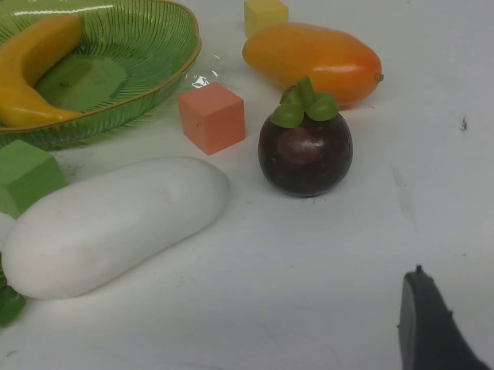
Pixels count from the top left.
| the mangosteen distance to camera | 29 cm. |
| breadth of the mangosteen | 6 cm. |
